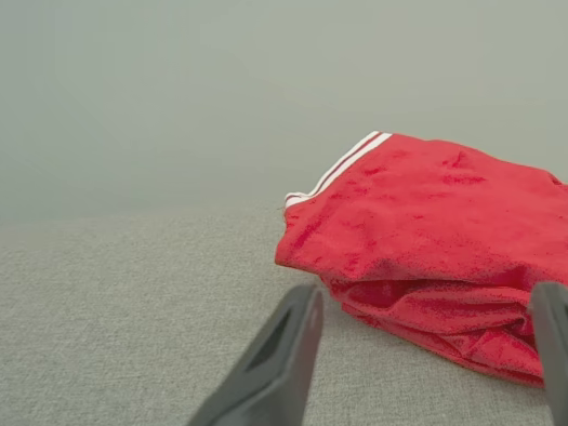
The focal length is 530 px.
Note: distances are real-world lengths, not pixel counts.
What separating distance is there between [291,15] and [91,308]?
1.531 feet

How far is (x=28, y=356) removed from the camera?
32.4cm

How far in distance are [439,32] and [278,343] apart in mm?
661

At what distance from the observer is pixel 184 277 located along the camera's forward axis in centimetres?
37.4

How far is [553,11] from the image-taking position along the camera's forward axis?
63.4 cm

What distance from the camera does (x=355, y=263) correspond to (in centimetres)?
27.3

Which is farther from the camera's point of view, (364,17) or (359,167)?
(364,17)

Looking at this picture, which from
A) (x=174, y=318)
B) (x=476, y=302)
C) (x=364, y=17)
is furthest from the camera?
(x=364, y=17)

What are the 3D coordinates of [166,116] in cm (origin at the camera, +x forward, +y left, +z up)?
(78.1, 15.1, 12.9)

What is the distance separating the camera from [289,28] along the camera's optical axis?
2.291 ft

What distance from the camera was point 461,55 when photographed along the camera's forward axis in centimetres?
67.6

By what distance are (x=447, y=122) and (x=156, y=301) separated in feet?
1.663

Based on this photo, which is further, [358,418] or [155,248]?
[155,248]

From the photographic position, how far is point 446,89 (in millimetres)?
699

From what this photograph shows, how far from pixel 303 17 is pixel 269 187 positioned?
238mm

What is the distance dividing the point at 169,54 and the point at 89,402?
1.785 ft

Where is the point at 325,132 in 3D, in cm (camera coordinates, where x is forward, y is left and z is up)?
(75.3, -5.9, 11.1)

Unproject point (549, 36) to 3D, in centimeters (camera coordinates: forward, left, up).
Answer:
(64.7, -33.7, 23.1)

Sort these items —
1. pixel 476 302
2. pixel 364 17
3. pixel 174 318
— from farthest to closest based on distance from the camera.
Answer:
pixel 364 17
pixel 174 318
pixel 476 302

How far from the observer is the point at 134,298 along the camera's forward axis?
0.359 metres

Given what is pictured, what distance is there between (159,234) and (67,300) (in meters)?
0.087

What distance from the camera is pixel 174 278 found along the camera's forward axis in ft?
1.234
